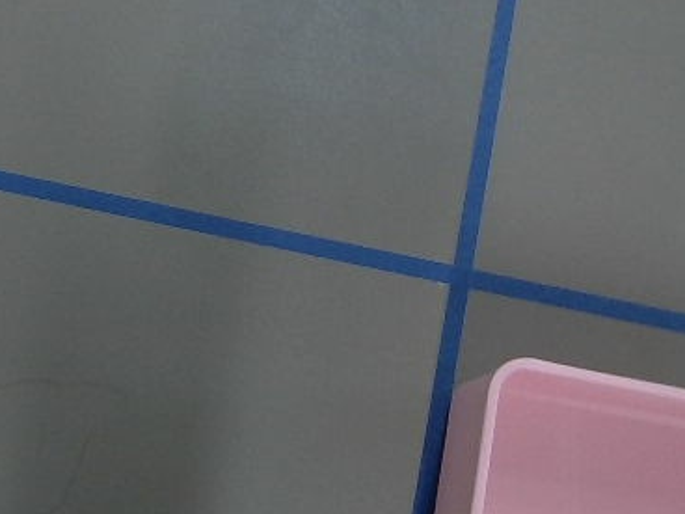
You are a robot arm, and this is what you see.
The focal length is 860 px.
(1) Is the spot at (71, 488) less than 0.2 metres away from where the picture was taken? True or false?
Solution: false
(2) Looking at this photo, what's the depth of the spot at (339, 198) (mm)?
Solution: Maybe 453 millimetres.
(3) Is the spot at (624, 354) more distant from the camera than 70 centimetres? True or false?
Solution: false
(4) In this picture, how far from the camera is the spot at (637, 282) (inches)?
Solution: I'd say 18.3 inches.
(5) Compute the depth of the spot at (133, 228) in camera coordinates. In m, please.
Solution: The spot at (133, 228) sits about 0.441 metres away.
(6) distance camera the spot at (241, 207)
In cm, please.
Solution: Approximately 44.8 centimetres.
